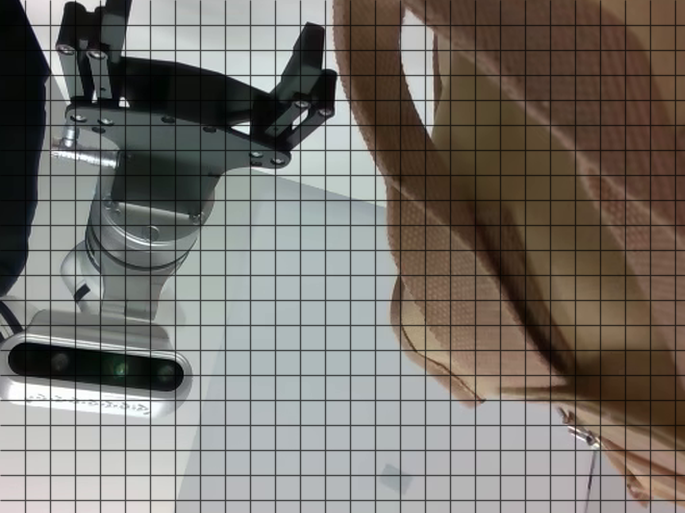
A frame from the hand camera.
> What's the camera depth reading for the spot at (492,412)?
89.2 centimetres
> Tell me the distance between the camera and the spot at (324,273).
92.5 centimetres
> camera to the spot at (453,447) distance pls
88.4 centimetres
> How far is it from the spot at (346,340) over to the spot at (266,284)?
10.9 centimetres
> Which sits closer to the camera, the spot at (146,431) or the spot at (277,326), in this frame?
the spot at (277,326)
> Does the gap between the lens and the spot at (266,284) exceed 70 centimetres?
yep
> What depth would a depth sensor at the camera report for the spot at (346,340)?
90.8 centimetres
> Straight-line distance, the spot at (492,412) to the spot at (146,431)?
78.3 centimetres
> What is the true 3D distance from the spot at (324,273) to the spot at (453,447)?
23.4 centimetres
